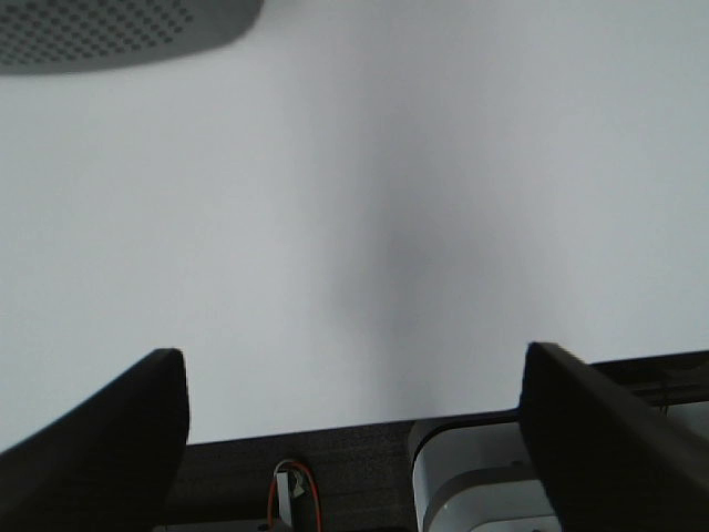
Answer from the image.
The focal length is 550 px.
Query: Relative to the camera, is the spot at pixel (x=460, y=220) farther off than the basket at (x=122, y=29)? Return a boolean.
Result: True
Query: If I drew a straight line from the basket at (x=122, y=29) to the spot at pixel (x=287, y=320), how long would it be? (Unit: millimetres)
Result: 201
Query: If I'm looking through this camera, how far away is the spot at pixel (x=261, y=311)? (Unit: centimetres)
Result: 37.0
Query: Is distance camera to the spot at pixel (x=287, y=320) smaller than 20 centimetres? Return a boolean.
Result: False
